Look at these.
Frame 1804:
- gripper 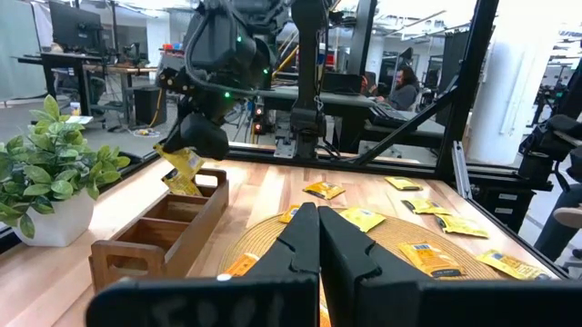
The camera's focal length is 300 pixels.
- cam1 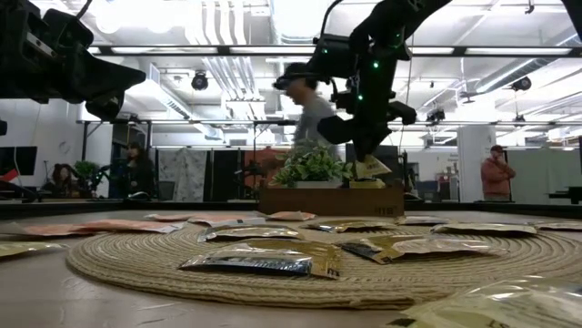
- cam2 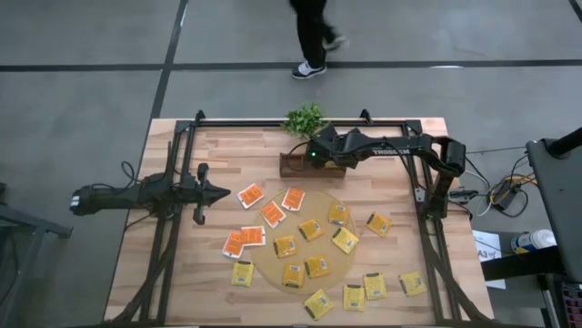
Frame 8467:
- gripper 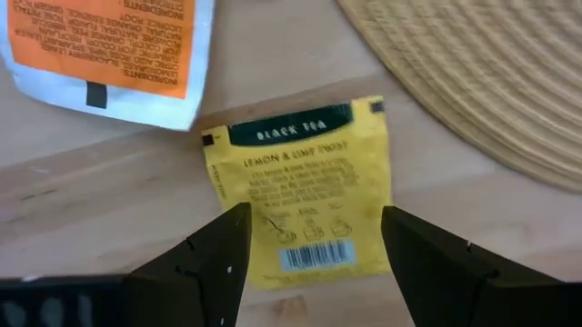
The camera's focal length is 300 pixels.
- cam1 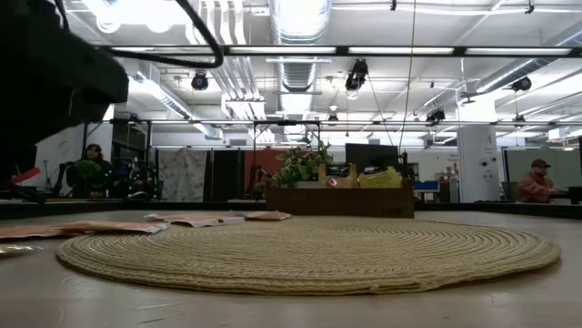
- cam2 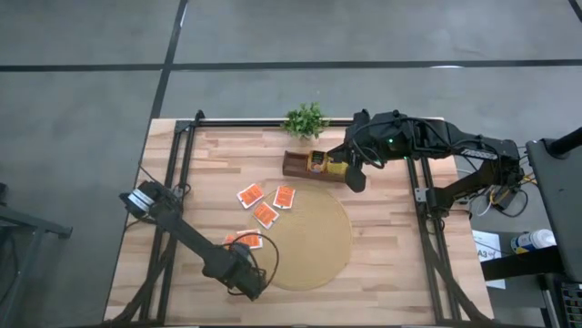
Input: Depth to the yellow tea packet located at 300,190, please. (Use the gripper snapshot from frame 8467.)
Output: Roughly 112mm from the viewpoint.
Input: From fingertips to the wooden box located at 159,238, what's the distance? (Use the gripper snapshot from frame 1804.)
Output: The wooden box located at 159,238 is 345mm away.
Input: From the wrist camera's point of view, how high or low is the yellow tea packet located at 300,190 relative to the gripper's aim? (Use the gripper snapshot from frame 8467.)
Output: Jog 8mm up.
